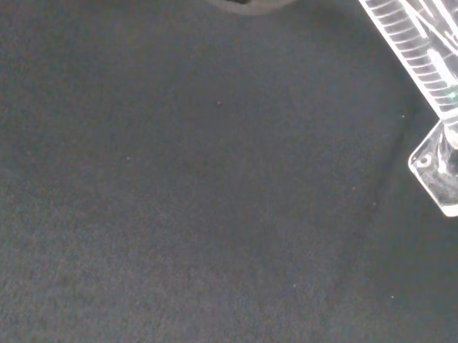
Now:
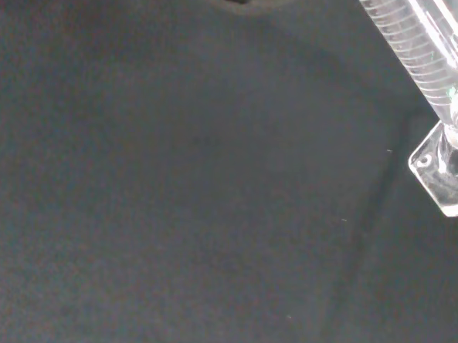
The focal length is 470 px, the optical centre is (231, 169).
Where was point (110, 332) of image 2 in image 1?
[111, 301]
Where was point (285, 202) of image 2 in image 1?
[292, 168]
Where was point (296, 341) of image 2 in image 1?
[300, 309]
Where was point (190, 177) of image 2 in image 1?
[194, 142]
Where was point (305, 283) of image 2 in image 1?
[311, 251]
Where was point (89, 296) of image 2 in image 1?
[89, 265]
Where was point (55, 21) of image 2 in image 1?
out of view
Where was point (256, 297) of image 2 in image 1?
[261, 265]
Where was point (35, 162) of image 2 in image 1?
[27, 123]
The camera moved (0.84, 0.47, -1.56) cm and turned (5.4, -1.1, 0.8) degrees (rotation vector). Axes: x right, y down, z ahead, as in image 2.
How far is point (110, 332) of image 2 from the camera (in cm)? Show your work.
Match in image 1: (111, 301)
Lens distortion: small
Corrected for the turn = (111, 301) rotated by (-5.4, 1.1, -0.8) degrees = (119, 351)
Disparity in y = 351 − 332 = 19 px
Pixels from centre = 351 − 169 = 182 px
Depth = (focal length × move down − pixels from centre × move ahead) ÷ disparity = (470 × 0.47 − 182 × (-1.56)) ÷ 19 = (220.9 − (-283.92)) ÷ 19 = 504.82 ÷ 19 = 26.6 cm
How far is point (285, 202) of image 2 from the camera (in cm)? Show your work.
Match in image 1: (292, 168)
Lens distortion: small
Corrected for the turn = (292, 168) rotated by (-5.4, 1.1, -0.8) degrees = (302, 212)
Disparity in x = 302 − 285 = 17 px
Pixels from centre = 302 − 231 = 71 px
Depth = (focal length × move right − pixels from centre × move ahead) ÷ disparity = (470 × 0.84 − 71 × (-1.56)) ÷ 17 = (394.8 − (-110.76)) ÷ 17 = 505.56 ÷ 17 = 29.7 cm
